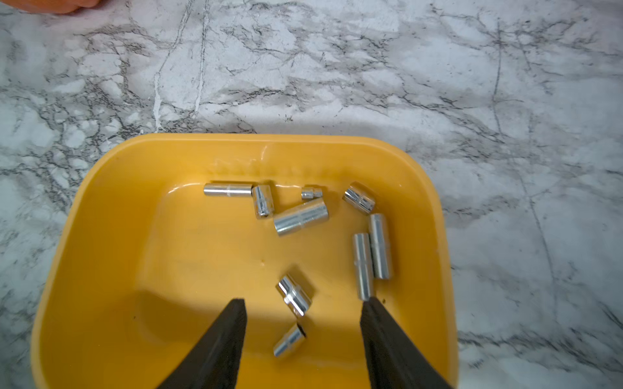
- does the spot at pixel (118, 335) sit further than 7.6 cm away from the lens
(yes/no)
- yes
